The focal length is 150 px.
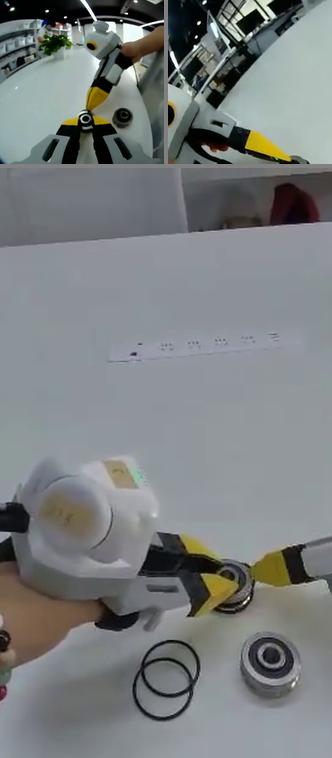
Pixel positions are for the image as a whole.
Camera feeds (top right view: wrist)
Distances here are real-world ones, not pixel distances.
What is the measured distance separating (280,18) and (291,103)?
6.833ft

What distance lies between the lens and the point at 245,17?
2.72m

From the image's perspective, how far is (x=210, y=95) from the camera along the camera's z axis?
3999 mm

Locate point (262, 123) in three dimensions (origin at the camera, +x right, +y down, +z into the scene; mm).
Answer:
(21, 75, 265)

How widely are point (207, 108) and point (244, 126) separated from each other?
0.15m

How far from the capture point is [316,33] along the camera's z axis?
1.347ft

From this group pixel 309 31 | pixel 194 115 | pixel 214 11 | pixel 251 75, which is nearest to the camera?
pixel 194 115

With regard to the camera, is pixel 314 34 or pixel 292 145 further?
pixel 314 34

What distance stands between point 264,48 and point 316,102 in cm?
213.0

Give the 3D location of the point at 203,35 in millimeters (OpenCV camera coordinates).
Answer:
(-1725, -1612, 4953)

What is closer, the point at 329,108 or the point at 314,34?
the point at 329,108

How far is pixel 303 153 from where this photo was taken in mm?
147

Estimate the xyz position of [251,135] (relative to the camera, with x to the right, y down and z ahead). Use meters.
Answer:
(0.000, 0.053, 0.146)

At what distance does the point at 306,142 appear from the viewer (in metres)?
0.15

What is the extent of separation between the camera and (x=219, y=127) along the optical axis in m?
0.16

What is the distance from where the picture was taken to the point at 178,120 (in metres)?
0.15

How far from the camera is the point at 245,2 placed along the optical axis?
3.93 metres

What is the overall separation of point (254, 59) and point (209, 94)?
328.0 cm

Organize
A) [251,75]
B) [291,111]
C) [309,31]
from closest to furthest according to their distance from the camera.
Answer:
[291,111]
[309,31]
[251,75]

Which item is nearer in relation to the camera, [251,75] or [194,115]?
[194,115]

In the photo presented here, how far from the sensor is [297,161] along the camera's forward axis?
0.399ft

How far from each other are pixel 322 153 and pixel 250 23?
9.453 ft

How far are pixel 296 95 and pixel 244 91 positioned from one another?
277 mm
